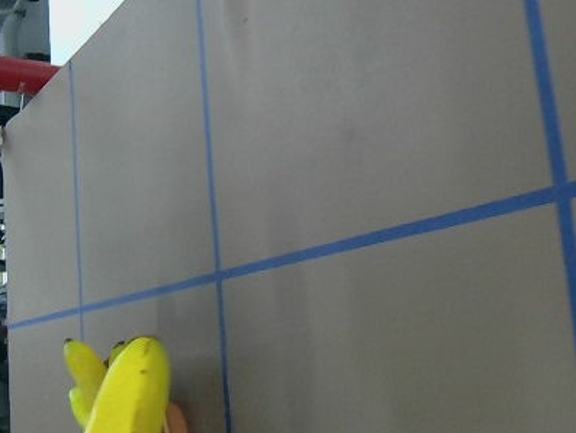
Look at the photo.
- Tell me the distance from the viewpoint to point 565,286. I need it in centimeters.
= 39.6
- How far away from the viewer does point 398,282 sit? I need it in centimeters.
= 49.9
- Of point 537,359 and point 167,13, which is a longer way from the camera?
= point 167,13
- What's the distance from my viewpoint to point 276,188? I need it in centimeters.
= 62.5
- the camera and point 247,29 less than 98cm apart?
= yes
